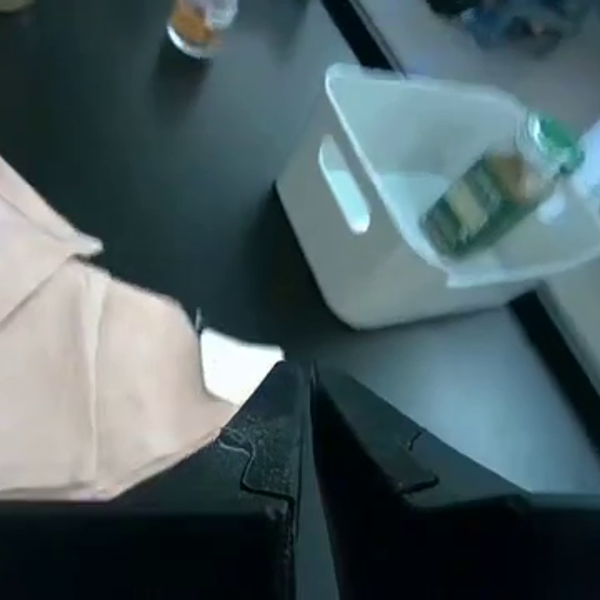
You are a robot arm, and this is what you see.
### Rotate this image 180 degrees: would the white tag seen at <239, 360> then appear higher than the green-lidded jar?
A) no B) yes
B

### Using column numbers that increase to the right, is the column of the green-lidded jar the bigger number compared with the white tag seen at <239, 360>?
A) no B) yes
B

### Suppose someone mistakenly exchanged the positions of the green-lidded jar and the white tag seen at <239, 360>. Would the white tag seen at <239, 360> end up on the right or left of the green-lidded jar from this camera's view?
A) right B) left
A

### After turning the picture upside down, would the green-lidded jar end up nearer the top edge than the white tag seen at <239, 360>?
A) no B) yes
A

